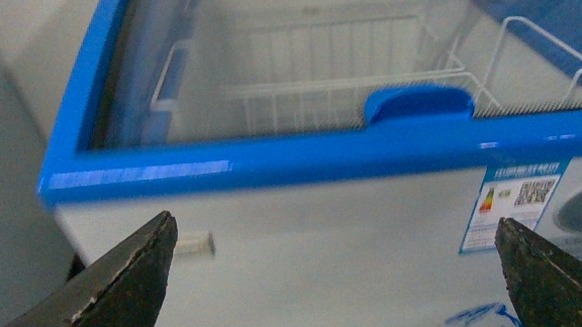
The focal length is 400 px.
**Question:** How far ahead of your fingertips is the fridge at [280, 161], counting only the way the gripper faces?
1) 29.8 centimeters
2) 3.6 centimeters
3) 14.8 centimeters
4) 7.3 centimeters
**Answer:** 3)

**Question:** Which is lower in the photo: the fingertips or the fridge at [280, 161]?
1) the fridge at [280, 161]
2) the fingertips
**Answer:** 2)

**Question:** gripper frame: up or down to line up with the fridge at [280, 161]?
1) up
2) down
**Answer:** 2)

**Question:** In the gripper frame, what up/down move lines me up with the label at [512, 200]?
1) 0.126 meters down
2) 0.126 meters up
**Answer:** 1)

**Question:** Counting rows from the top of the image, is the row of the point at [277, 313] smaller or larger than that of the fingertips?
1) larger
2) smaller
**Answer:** 1)

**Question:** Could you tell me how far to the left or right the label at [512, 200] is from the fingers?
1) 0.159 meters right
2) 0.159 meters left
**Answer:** 1)

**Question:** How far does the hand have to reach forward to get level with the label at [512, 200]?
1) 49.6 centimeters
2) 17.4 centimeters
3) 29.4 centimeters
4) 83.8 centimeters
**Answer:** 2)

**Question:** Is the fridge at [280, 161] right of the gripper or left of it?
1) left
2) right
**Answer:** 1)

